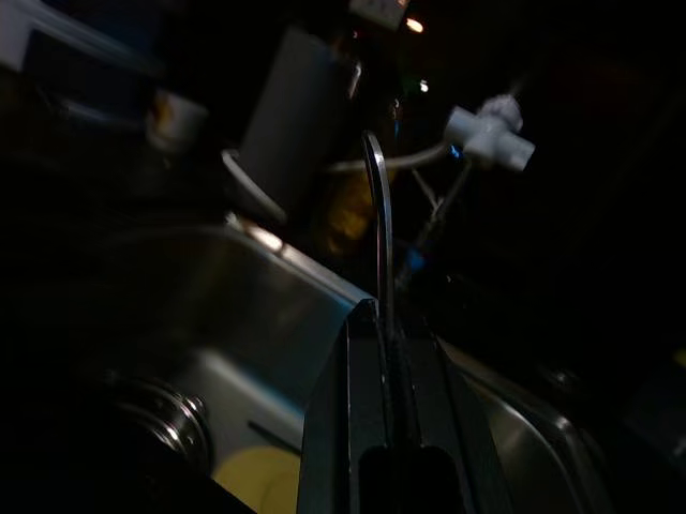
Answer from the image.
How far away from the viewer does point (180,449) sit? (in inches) 16.6 in
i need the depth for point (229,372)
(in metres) 0.574 m
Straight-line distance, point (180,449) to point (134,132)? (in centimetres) 44.1 cm
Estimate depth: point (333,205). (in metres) 0.611 m
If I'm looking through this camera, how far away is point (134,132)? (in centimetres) 62.5 cm
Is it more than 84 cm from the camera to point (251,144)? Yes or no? no
